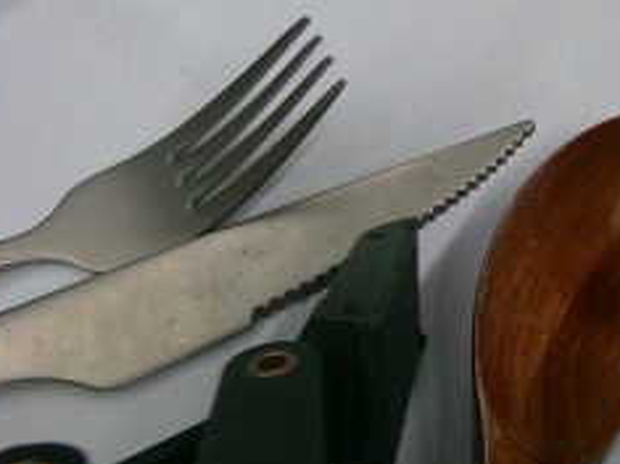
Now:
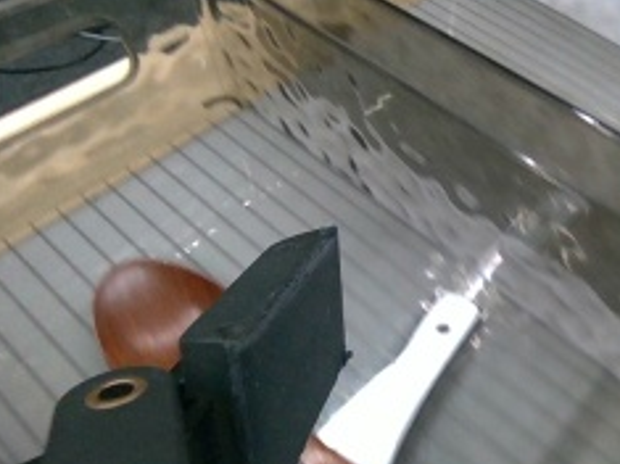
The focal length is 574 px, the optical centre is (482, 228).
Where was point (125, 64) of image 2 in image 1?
out of view
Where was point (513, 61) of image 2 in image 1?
out of view
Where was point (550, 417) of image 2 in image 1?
out of view
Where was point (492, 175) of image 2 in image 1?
out of view
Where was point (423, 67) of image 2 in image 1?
out of view
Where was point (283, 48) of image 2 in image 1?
out of view
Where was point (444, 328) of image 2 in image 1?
out of view
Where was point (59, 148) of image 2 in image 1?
out of view
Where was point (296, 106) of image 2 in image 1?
out of view
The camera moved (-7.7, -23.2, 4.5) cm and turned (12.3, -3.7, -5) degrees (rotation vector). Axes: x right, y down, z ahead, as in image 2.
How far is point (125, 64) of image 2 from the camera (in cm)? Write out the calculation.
Match in image 1: out of view, so can't triangulate
Estimated depth ≈ 23.2 cm
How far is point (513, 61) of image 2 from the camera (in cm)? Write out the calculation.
Match in image 1: out of view, so can't triangulate
Estimated depth ≈ 31.3 cm
